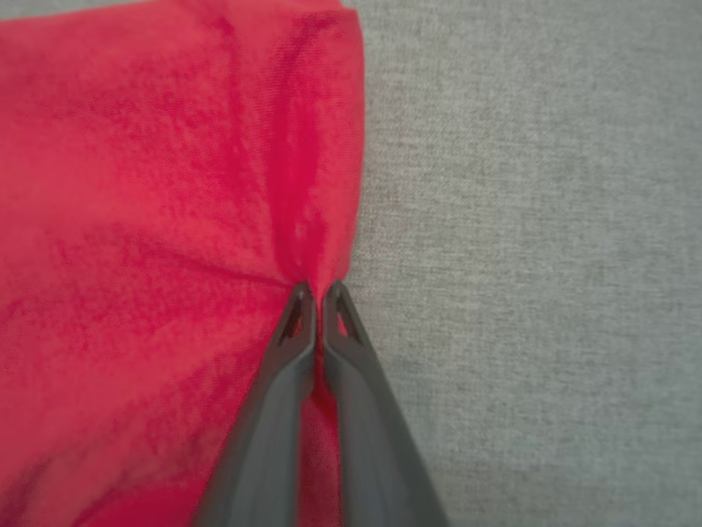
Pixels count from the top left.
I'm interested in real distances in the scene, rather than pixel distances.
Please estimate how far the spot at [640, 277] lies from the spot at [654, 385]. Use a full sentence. The spot at [654, 385] lies at a distance from the spot at [640, 277] of about 31 mm.
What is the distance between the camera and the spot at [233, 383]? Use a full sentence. In this image, the depth of the spot at [233, 383] is roughly 95 mm.
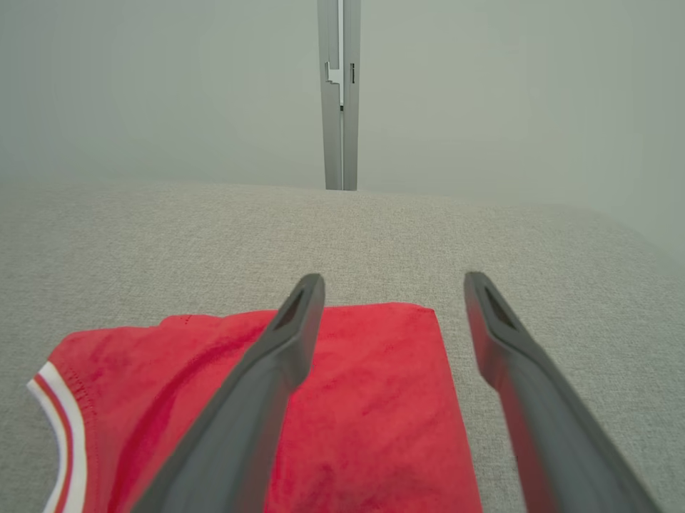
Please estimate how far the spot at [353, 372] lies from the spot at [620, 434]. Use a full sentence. The spot at [620, 434] lies at a distance from the spot at [353, 372] of about 167 mm.
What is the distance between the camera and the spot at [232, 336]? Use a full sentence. In this image, the depth of the spot at [232, 336] is roughly 205 mm.
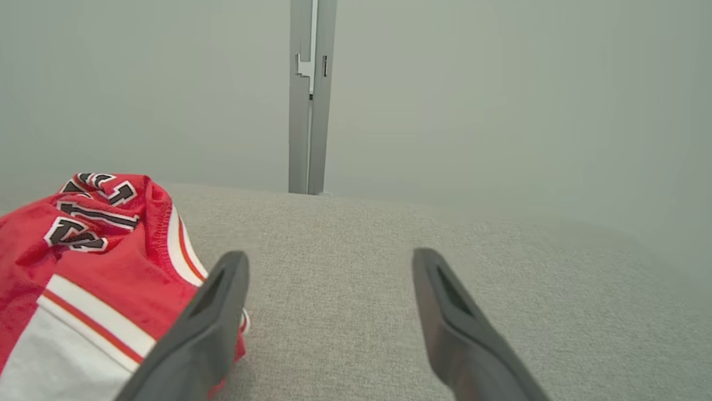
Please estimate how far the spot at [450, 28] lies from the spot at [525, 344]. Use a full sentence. The spot at [525, 344] lies at a distance from the spot at [450, 28] of about 536 mm.
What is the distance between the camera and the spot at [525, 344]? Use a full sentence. In this image, the depth of the spot at [525, 344] is roughly 304 mm.
